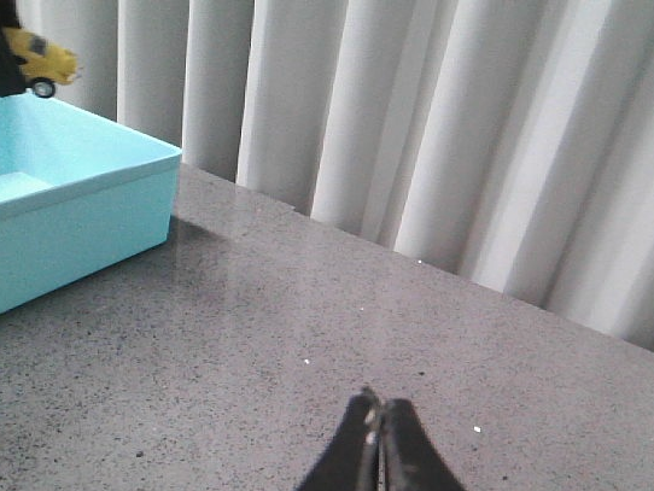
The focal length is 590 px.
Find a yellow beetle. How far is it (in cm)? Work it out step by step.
Location: (46, 63)
Edge pixels: (19, 65), (61, 47)
Size in the image = √((61 − 19)² + (65 − 47)²) = 46 px
Physical size ≈ 3.3 cm
Depth = focal length × physical size / size in the image = 590 × 3.3 / 46 = 42.3 cm
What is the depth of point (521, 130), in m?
0.634
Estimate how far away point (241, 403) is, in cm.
45.2
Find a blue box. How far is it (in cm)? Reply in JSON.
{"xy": [86, 186], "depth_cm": 50.0}
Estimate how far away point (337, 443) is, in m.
0.092
